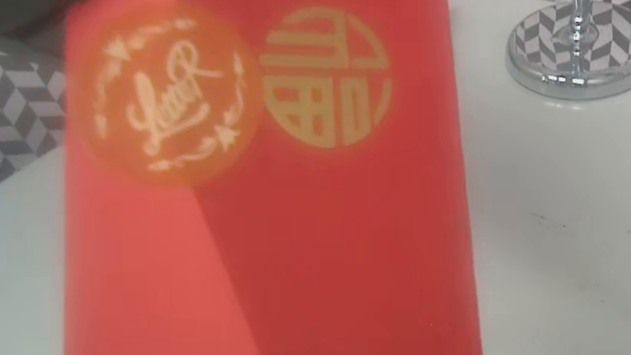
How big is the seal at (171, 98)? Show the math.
Real size ≈ 3.9 cm
Opposite edges: (141, 181), (203, 10)
Size in the image = √((203 − 141)² + (181 − 10)²) = 182 px
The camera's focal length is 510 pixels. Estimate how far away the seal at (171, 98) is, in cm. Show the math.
Depth = focal length × real size / size in the image = 510 × 3.9 / 182 = 10.9 cm
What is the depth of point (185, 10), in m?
0.114
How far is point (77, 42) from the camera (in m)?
0.133
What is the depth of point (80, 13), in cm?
13.4
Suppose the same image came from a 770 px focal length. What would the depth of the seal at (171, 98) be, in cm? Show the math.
Depth = focal length × real size / size in the image = 770 × 3.9 / 182 = 16.5 cm
